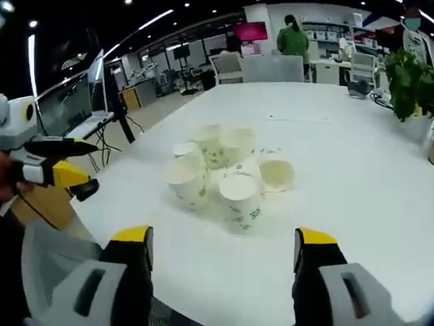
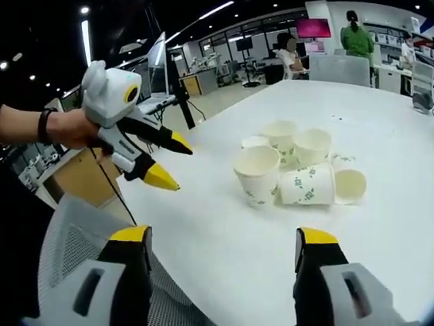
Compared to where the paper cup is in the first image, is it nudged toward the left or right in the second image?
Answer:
right
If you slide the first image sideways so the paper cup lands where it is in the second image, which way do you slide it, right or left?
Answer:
right
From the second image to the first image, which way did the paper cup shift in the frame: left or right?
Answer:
left
